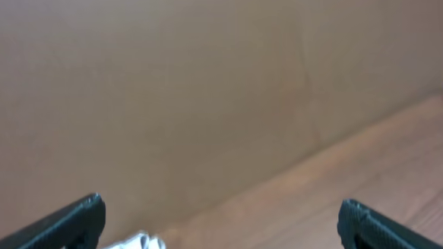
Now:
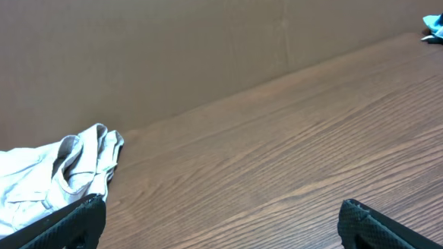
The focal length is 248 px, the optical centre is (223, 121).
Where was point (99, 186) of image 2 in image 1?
out of view
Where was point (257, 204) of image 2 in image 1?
out of view
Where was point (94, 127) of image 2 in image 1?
[138, 238]
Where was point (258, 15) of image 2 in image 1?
[288, 104]
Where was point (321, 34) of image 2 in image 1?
[348, 110]
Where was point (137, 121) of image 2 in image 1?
[175, 217]
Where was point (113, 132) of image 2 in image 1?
[155, 240]
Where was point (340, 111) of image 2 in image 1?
[391, 214]
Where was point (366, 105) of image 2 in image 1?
[418, 207]
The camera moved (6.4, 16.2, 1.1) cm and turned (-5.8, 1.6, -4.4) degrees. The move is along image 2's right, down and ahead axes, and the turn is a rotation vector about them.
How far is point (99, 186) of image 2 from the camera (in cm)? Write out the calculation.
Match in image 1: out of view, so can't triangulate
Depth by eye: about 41.2 cm
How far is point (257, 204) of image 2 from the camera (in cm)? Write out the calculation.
Match in image 1: out of view, so can't triangulate
Depth by eye: about 31.7 cm
